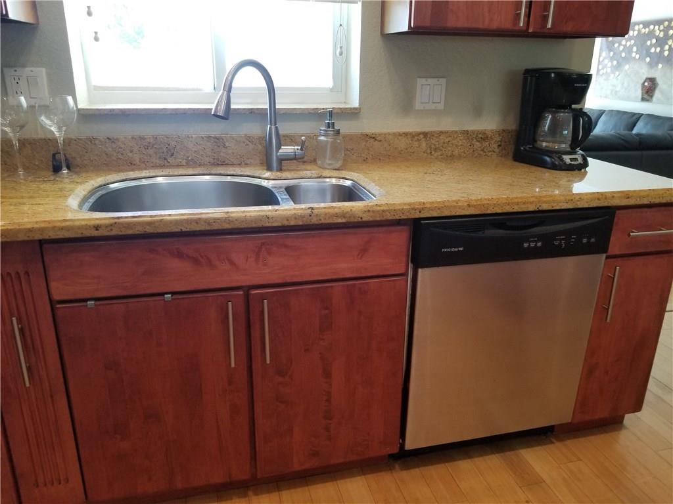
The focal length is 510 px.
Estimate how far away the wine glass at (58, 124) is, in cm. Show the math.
Opposite edges: (41, 104), (68, 172)
True span ≈ 22.7 cm
Span in the image = √((68 − 41)² + (172 − 104)²) = 73 px
Depth = focal length × true span / span in the image = 510 × 22.7 / 73 = 158.6 cm
